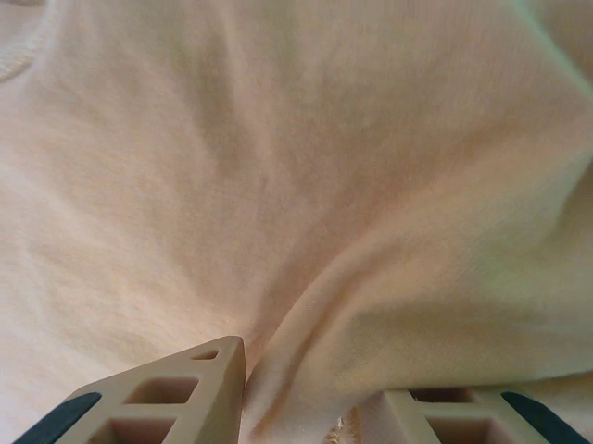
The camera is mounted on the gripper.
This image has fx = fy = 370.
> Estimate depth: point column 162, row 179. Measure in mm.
Somewhere near 101 mm.
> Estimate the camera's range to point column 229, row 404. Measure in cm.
It's 7.7 cm away.
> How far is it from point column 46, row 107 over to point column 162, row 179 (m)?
About 0.041 m, straight-line.
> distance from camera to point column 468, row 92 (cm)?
The camera is 7.0 cm from point column 468, row 92.
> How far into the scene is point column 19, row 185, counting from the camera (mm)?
118 mm or so.
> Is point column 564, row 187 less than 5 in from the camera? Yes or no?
Yes
